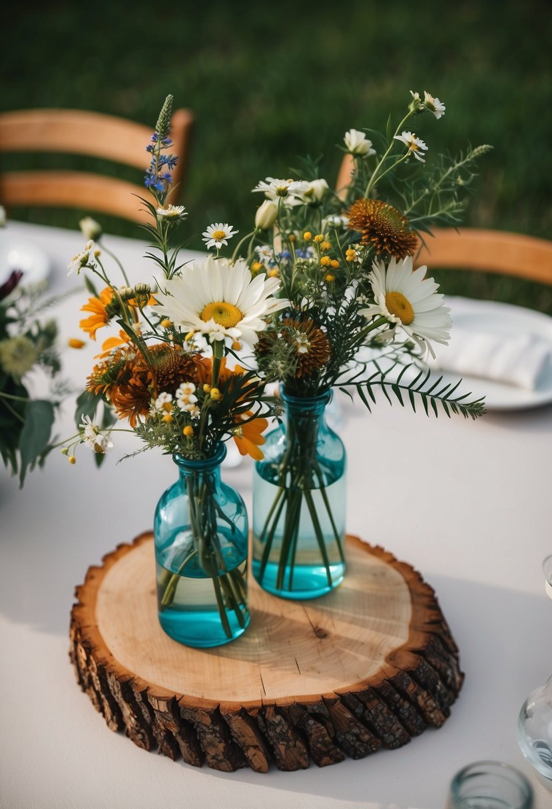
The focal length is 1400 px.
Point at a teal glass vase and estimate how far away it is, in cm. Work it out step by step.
Position in the image: (300, 503)
Endpoints: (295, 597), (305, 398)
Size in pixels = √((305 - 295)² + (597 - 398)²) = 199 px
Real size ≈ 15.3 cm
Distance from the camera = focal length × real size / size in pixels = 1400 × 15.3 / 199 = 107.6 cm
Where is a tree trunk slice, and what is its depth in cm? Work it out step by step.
Position in the image: (270, 668)
Endpoints: (73, 662), (461, 674)
Size in pixels = √((461 - 73)² + (674 - 662)²) = 388 px
Real size ≈ 29.0 cm
Distance from the camera = focal length × real size / size in pixels = 1400 × 29.0 / 388 = 104.6 cm
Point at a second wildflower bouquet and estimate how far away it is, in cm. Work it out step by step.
Position in the image: (344, 326)
Endpoints: (283, 594), (413, 92)
Size in pixels = √((413 - 283)² + (594 - 92)²) = 519 px
Real size ≈ 37.3 cm
Distance from the camera = focal length × real size / size in pixels = 1400 × 37.3 / 519 = 100.6 cm
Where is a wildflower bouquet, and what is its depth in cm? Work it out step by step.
Position in the image: (181, 392)
Endpoints: (169, 96), (214, 643)
Size in pixels = √((214 - 169)² + (643 - 96)²) = 549 px
Real size ≈ 37.0 cm
Distance from the camera = focal length × real size / size in pixels = 1400 × 37.0 / 549 = 94.4 cm
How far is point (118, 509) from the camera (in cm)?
125.1
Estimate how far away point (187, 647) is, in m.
1.069
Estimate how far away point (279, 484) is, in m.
1.063
